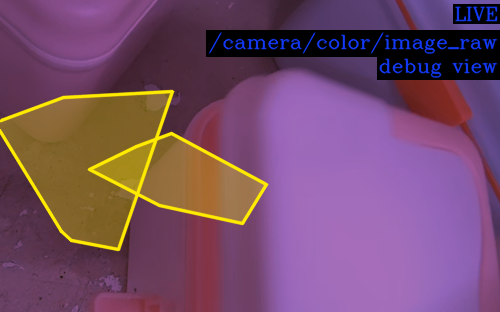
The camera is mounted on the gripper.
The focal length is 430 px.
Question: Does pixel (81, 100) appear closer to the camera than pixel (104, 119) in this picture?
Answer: Yes

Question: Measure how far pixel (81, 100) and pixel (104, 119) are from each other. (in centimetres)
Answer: 8.6 centimetres

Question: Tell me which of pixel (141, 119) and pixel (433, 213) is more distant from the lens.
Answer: Pixel (141, 119)

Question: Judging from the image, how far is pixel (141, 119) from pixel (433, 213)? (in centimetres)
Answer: 20.8 centimetres

